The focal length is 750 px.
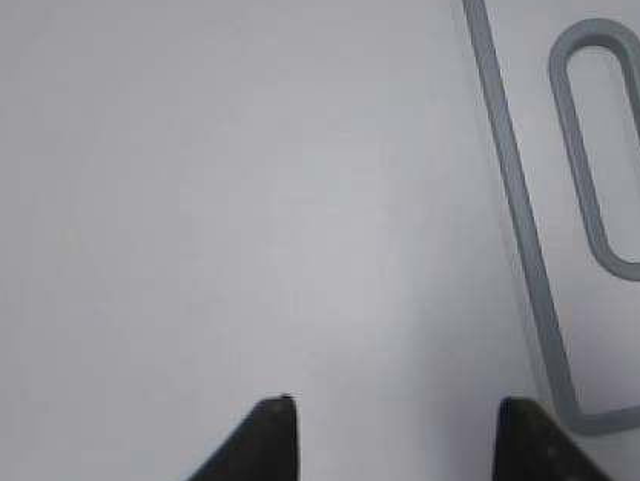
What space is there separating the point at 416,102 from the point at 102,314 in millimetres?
168

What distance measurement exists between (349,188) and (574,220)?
3.85 inches

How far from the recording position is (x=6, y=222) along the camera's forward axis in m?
0.356

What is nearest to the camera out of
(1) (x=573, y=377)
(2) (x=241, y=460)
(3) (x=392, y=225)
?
(2) (x=241, y=460)

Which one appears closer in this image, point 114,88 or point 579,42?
point 579,42

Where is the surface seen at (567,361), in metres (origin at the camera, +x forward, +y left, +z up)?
(0.305, -0.102, -0.050)

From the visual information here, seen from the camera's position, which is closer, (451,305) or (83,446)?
(451,305)

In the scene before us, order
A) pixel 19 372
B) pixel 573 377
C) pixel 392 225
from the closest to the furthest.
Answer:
pixel 573 377 < pixel 392 225 < pixel 19 372

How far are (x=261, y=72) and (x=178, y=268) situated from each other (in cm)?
9.5

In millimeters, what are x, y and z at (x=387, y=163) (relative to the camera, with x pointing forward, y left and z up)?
(330, -30, 34)

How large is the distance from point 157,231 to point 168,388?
69mm

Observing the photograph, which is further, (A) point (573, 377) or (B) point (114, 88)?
(B) point (114, 88)

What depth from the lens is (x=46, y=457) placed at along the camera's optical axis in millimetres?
343

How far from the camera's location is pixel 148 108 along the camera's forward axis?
0.350 m

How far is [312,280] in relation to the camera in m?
0.331

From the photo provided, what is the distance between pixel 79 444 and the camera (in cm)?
34.1

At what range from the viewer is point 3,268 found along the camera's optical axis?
0.354m

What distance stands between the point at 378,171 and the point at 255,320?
0.085m

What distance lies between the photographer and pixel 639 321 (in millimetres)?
302

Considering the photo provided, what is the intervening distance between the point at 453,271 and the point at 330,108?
9.0 centimetres

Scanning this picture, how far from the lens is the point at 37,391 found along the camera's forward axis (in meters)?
0.347

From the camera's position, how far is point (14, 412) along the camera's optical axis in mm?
347

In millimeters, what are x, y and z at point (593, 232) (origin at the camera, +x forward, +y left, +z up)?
(307, -114, 3)
